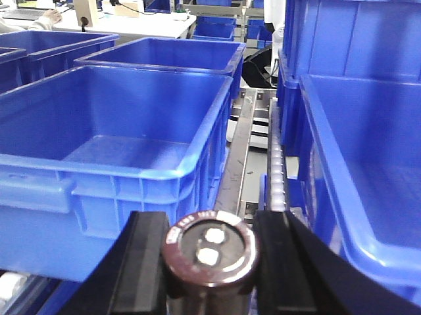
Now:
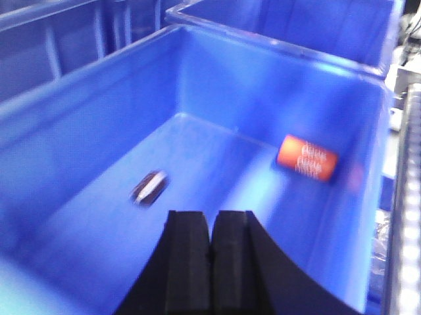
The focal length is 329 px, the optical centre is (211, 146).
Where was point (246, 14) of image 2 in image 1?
[138, 63]
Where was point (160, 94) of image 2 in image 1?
[78, 115]
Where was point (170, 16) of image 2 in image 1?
[77, 63]
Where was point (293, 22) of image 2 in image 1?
[177, 66]
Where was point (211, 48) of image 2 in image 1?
[111, 77]
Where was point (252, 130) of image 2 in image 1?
[156, 133]
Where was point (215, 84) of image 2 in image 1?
[121, 104]
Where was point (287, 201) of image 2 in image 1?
hidden
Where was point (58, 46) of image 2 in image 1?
out of view
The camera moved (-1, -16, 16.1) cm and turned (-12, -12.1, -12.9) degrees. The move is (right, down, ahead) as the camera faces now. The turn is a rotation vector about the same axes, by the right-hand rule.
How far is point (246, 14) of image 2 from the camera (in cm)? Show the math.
In image 1: (138, 63)
Lens distortion: small
With the camera's turn undone = (138, 63) rotated by (12, 12.1, 12.9) degrees = (235, -20)
Shift in y = -20 − 14 = -34 px
Pixels from centre = -20 − 146 = -166 px
Depth = (focal length × move down − pixels from centre × move ahead) / shift = (329 × (-16) − (-166) × 16.1) / (-34) = (-5264 − (-2672.6)) / (-34) = -2591.4 / (-34) = 76.2 cm
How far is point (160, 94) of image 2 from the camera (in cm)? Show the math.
In image 1: (78, 115)
Lens distortion: small
With the camera's turn undone = (78, 115) rotated by (12, 12.1, 12.9) degrees = (166, 26)
Shift in y = 26 − 94 = -68 px
Pixels from centre = 26 − 146 = -120 px
Depth = (focal length × move down − pixels from centre × move ahead) / shift = (329 × (-16) − (-120) × 16.1) / (-68) = (-5264 − (-1932)) / (-68) = -3332 / (-68) = 49.0 cm
